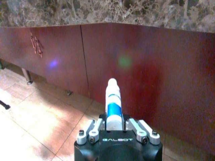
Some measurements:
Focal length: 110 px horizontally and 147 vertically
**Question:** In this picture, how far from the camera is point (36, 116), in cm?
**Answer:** 91.8

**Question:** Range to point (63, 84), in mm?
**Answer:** 801

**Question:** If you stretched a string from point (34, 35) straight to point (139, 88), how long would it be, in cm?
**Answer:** 71.9

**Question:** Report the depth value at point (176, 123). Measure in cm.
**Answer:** 49.8

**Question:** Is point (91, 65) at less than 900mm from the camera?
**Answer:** yes

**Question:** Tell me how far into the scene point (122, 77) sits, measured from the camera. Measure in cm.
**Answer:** 53.8

